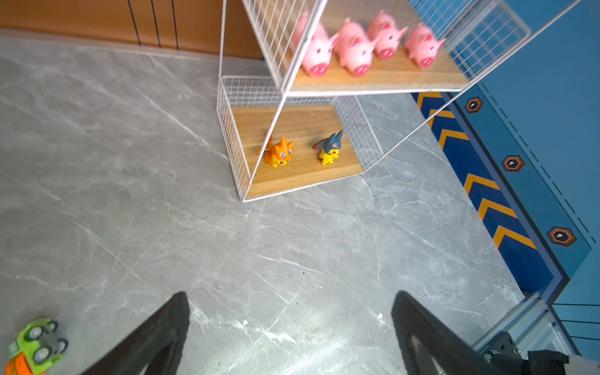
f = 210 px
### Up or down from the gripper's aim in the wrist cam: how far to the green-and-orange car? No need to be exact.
down: 152 mm

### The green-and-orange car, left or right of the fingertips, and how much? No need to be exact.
left: 253 mm

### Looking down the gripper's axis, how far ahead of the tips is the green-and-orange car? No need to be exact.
approx. 65 mm

